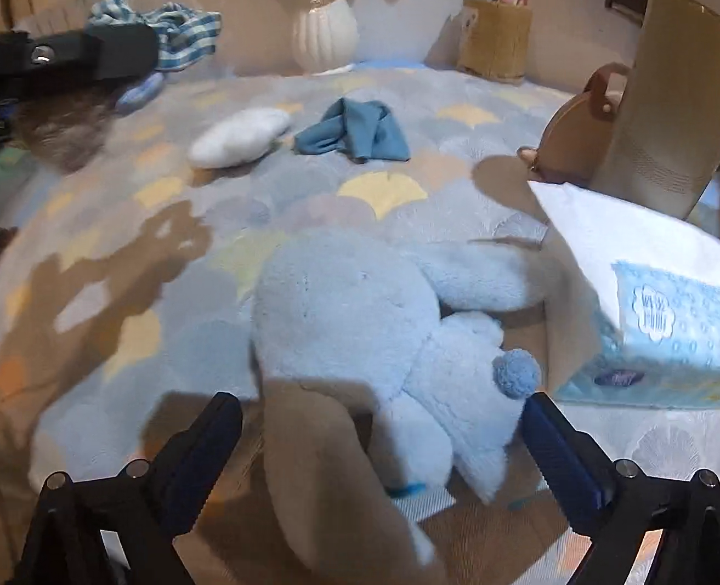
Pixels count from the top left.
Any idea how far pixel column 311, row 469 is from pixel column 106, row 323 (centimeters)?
Estimated: 17.1 centimeters.
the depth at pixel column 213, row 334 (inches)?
I'd estimate 6.3 inches.
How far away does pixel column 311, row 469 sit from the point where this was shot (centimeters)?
Somewhere near 8.7 centimeters.
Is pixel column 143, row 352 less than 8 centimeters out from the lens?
no
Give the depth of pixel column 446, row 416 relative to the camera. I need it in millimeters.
It's roughly 102 millimeters from the lens.
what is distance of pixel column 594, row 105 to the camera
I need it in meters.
Pixel column 594, row 105 sits about 0.158 meters away.
